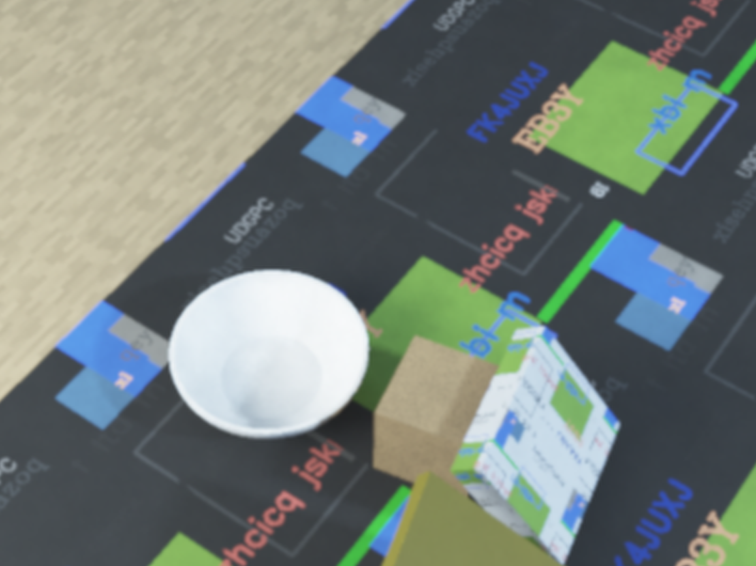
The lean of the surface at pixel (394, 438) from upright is 0 deg.
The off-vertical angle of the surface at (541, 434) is 39 deg.
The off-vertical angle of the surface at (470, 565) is 55 deg.
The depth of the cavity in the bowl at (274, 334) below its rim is 0.042 m.
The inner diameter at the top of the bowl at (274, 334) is 0.163 m.
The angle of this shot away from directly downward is 38 deg.
